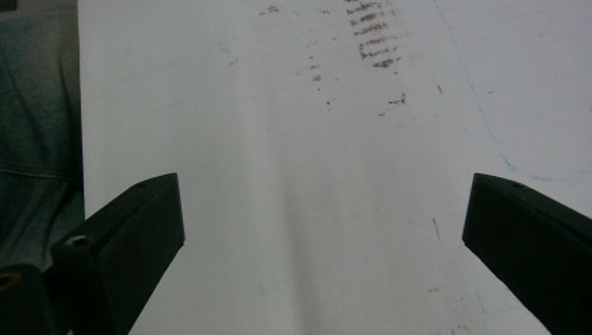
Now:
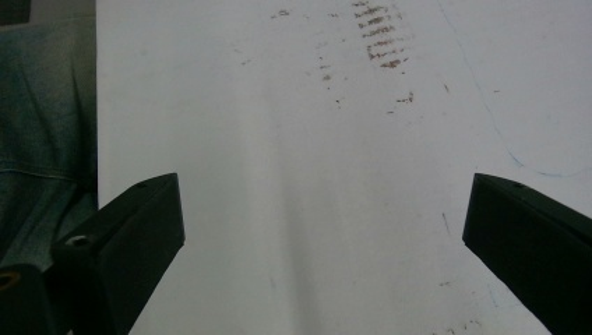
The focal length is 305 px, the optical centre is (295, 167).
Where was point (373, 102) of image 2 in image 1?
[364, 104]
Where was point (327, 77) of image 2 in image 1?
[317, 77]
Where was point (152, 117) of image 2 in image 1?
[139, 120]
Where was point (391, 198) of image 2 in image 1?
[381, 204]
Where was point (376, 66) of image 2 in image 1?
[368, 66]
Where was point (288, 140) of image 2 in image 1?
[277, 143]
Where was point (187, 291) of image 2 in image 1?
[176, 297]
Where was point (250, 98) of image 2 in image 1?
[239, 100]
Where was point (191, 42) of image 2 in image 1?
[178, 41]
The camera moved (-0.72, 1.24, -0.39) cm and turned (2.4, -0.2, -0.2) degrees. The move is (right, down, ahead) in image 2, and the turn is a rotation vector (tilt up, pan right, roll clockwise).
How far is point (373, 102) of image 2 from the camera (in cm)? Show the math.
Same point in image 1: (364, 104)
Lens distortion: small
With the camera's turn undone = (364, 104) rotated by (-2.4, 0.2, 0.2) degrees = (365, 117)
Parallax in y = 117 - 102 = 15 px
Pixels from centre = 117 - 167 = -50 px
Depth = (focal length * move down - pixels from centre * move ahead) / parallax = (305 * 1.24 - (-50) * (-0.39)) / 15 = (378.2 - 19.5) / 15 = 358.7 / 15 = 23.9 cm
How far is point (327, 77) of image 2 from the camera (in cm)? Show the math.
Same point in image 1: (317, 77)
Lens distortion: small
With the camera's turn undone = (317, 77) rotated by (-2.4, 0.2, 0.2) degrees = (318, 91)
Parallax in y = 91 - 77 = 14 px
Pixels from centre = 91 - 167 = -76 px
Depth = (focal length * move down - pixels from centre * move ahead) / parallax = (305 * 1.24 - (-76) * (-0.39)) / 14 = (378.2 - 29.64) / 14 = 348.56 / 14 = 24.9 cm
